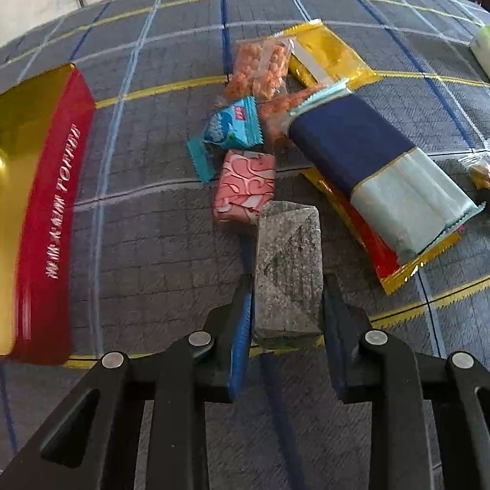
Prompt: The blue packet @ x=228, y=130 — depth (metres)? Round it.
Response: I'd estimate 0.17 m.

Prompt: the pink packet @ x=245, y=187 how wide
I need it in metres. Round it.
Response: Around 0.03 m across.

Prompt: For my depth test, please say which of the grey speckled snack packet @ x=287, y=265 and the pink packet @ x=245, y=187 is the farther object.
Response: It would be the pink packet.

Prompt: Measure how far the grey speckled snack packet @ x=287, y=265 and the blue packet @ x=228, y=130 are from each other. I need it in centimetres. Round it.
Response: Around 10 cm.

